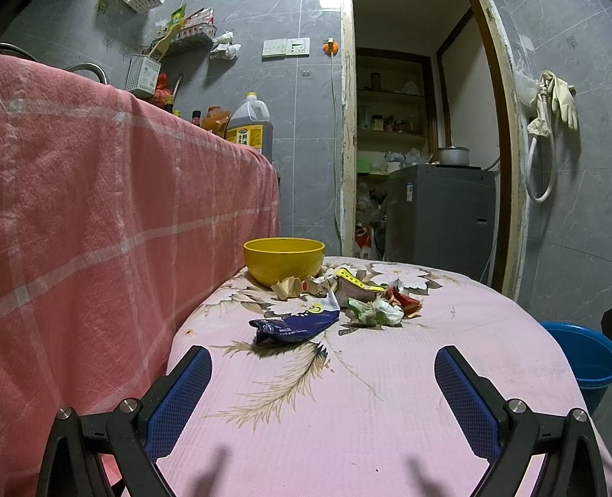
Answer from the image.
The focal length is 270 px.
Question: How far does the table at (362,414) lie from the point of view of this shot?
A) 152 mm B) 573 mm C) 1113 mm D) 295 mm
Answer: A

Question: How far does the brown paper cup liner at (291,286) lie from the point of view of this shot?
A) 645 mm B) 372 mm
Answer: B

Question: How far does the yellow-edged packet at (356,284) lie from the point of view of this shot?
A) 639 mm B) 327 mm C) 1250 mm
Answer: B

Question: How far does the red wrapper at (404,299) lie from the point of view of this shot?
A) 156 mm B) 311 mm
Answer: B

